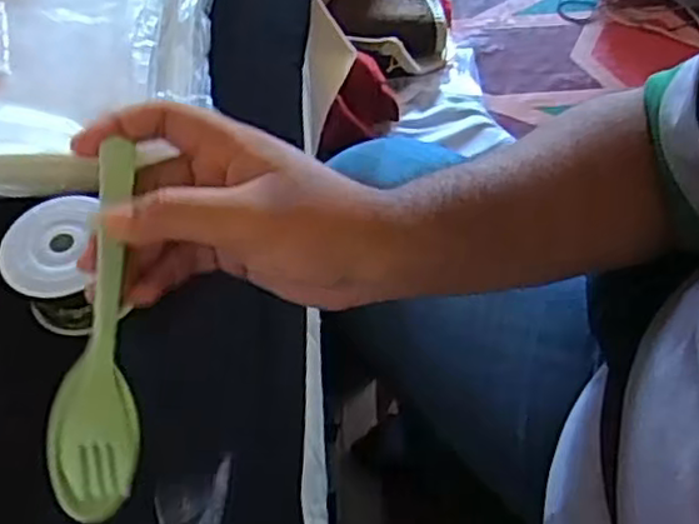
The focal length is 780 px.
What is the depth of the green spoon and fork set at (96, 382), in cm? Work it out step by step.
Edge pixels: (123, 139), (84, 523)
Actual size ~ 16.2 cm
Apparent size = sqrt((123 - 84)**2 + (523 - 139)**2) = 386 px
Depth = focal length * actual size / apparent size = 780 * 16.2 / 386 = 32.7 cm
